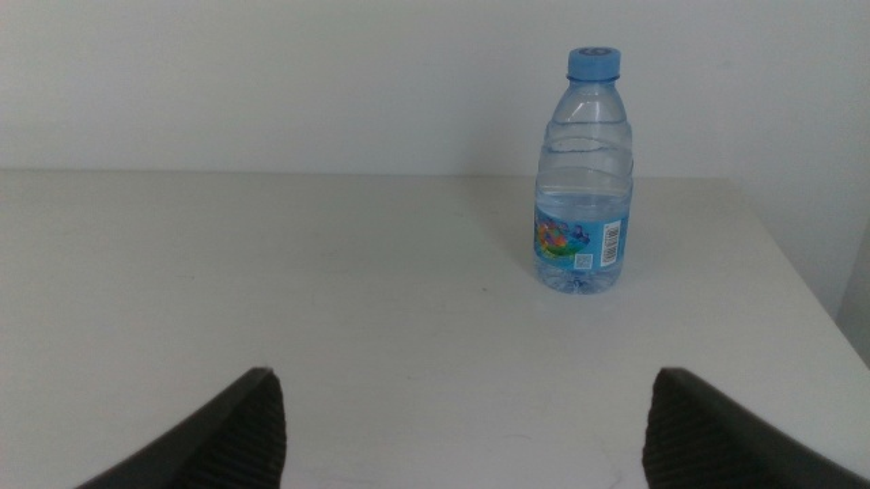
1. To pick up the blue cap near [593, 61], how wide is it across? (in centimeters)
3
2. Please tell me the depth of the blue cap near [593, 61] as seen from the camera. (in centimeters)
37
